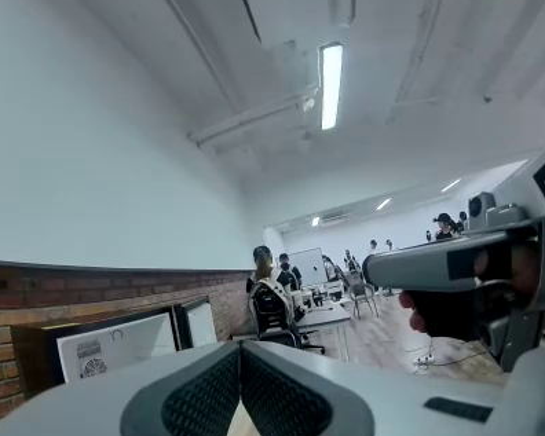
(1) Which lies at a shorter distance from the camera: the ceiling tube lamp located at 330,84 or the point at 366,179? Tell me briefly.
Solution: The ceiling tube lamp located at 330,84 is nearer the lens.
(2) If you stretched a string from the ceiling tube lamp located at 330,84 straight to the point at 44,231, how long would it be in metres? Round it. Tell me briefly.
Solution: About 2.3 metres apart.
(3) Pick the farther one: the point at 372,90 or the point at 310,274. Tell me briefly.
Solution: The more distant is the point at 310,274.
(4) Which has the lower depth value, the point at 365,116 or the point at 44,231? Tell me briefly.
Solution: It's the point at 44,231.
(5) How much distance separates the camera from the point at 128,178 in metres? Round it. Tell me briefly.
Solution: It's roughly 1.0 metres from the lens.
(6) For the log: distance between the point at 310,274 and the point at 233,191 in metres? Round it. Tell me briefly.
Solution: About 2.8 metres apart.
